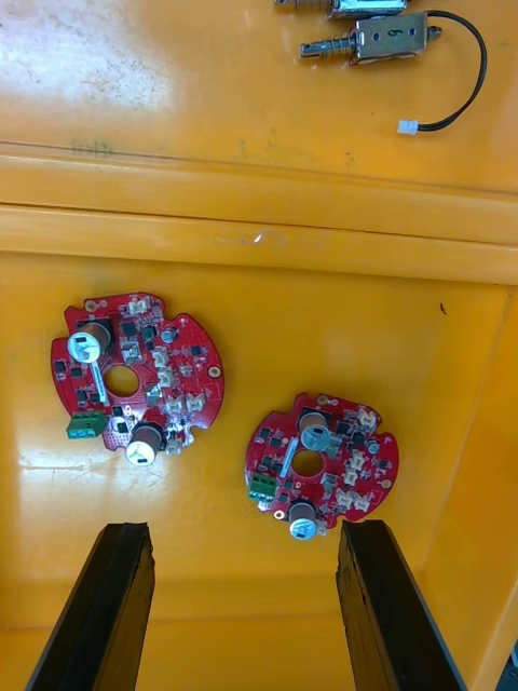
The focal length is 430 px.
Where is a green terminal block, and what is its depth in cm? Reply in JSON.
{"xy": [81, 425], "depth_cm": 22.1}
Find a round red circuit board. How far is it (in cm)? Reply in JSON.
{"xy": [355, 469], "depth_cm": 25.0}
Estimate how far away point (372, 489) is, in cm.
25.7
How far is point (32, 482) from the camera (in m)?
0.25
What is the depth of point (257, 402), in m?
0.25
